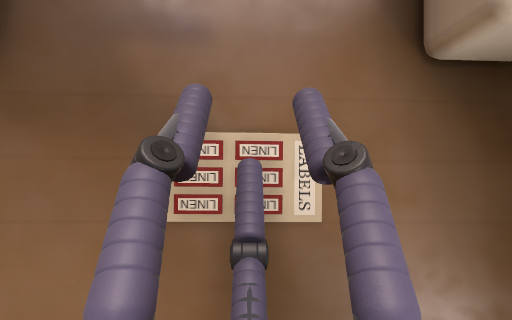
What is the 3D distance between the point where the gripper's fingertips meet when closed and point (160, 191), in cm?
6.1

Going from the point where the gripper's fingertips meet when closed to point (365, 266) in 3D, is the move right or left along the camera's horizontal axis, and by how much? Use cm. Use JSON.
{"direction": "right", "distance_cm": 2.7}

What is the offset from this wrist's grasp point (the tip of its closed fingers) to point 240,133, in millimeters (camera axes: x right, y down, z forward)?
(-8, -8, 59)

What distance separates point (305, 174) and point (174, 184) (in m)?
0.09

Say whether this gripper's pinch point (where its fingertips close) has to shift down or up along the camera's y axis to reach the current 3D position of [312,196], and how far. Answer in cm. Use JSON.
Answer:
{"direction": "down", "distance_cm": 3.4}

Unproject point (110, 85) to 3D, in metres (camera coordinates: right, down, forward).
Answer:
(-0.097, -0.050, 0.188)

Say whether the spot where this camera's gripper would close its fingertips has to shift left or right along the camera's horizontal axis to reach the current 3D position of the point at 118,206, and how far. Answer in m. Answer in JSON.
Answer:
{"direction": "left", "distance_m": 0.032}

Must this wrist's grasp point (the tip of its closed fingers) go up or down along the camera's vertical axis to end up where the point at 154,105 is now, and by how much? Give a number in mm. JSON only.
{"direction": "up", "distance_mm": 27}

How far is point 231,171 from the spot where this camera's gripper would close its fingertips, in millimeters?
63

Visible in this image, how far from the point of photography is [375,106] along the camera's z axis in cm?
19.5

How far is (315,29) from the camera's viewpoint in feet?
0.64

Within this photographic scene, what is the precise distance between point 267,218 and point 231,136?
0.06 metres

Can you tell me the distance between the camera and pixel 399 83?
0.20 metres

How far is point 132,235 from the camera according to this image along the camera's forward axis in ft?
0.21

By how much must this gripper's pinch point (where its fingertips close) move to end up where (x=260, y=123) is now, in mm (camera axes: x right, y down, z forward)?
(5, -15, 62)

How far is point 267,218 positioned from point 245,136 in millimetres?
57

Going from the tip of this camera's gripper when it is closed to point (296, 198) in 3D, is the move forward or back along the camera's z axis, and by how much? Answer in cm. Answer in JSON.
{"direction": "forward", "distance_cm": 5.9}

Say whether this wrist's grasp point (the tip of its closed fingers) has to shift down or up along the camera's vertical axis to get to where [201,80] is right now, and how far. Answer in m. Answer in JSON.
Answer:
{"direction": "up", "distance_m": 0.044}

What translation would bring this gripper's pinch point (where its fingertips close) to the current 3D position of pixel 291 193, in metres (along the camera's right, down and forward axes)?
(0.026, 0.032, 0.060)

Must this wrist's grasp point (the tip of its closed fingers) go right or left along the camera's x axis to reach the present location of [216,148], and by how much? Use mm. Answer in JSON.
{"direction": "left", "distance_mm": 24}
